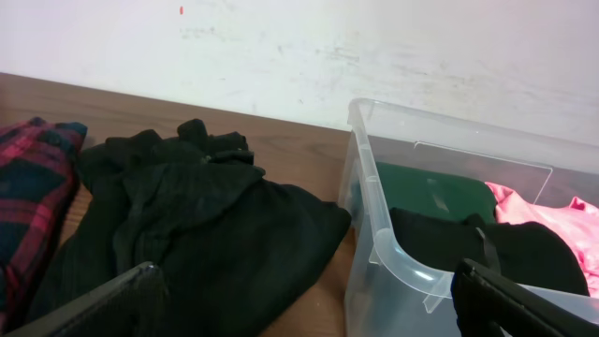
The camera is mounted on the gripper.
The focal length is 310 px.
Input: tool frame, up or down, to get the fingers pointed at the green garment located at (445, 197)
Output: down
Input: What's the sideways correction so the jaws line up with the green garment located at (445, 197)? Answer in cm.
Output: right by 16.1 cm
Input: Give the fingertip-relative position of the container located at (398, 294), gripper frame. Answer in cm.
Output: right by 5.7 cm, down by 7.0 cm and forward by 5.5 cm
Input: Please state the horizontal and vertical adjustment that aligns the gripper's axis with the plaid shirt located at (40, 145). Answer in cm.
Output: left by 27.7 cm and down by 4.6 cm
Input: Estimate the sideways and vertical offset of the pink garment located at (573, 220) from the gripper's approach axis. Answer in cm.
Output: right by 33.5 cm and down by 14.7 cm
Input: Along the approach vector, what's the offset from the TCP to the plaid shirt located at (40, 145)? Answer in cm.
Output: 22.7 cm
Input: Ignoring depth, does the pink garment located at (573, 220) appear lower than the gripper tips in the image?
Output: no
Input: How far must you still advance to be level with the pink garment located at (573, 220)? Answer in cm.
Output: 23.5 cm
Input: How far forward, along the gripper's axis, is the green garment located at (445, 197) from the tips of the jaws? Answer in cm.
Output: 21.9 cm
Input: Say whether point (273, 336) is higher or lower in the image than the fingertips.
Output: lower
